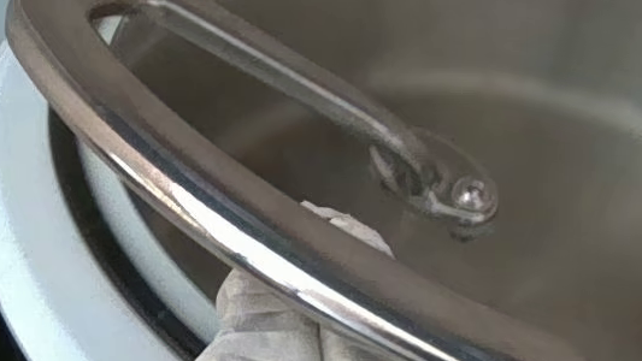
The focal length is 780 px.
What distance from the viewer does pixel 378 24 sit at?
350 mm

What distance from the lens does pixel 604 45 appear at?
0.368 meters

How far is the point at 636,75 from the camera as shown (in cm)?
36.6

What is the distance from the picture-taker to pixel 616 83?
36.9 cm

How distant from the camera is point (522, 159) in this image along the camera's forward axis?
36.5cm

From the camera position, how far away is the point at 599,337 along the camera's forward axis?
31.1 cm

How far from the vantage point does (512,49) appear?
0.372 metres

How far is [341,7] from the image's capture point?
0.341 m

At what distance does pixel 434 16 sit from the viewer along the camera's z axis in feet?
1.189
